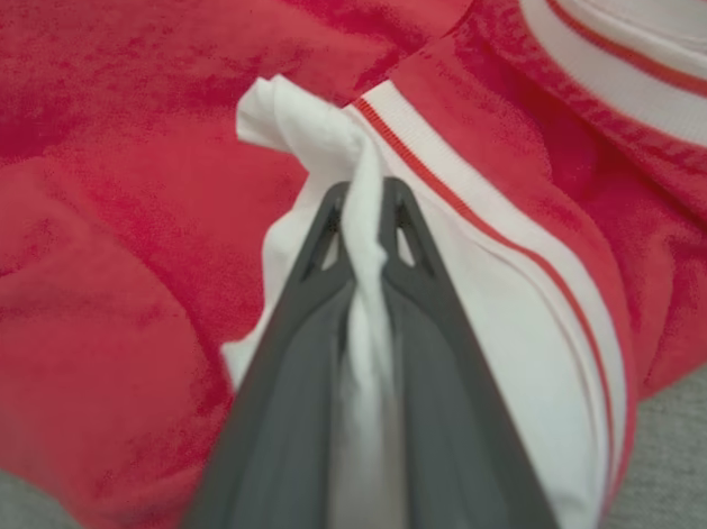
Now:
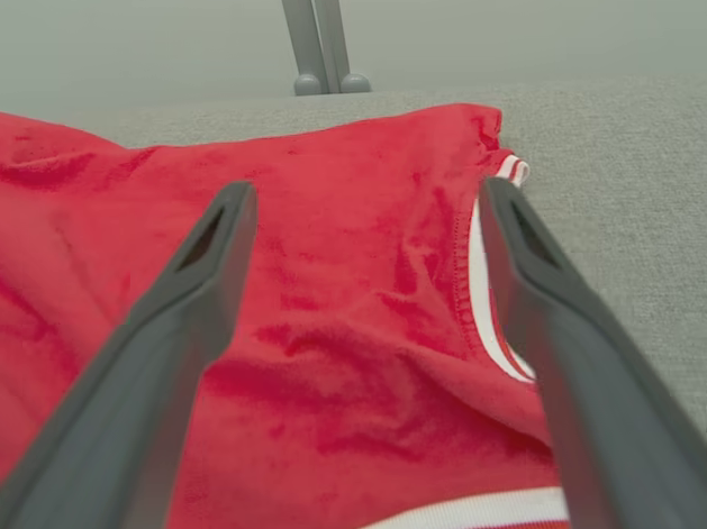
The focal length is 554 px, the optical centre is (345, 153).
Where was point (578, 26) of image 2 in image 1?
out of view
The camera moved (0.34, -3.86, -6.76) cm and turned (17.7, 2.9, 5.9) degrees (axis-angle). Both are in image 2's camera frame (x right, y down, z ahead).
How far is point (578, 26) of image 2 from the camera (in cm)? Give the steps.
Same point in image 1: out of view, so can't triangulate
Depth by eye ≈ 67.5 cm
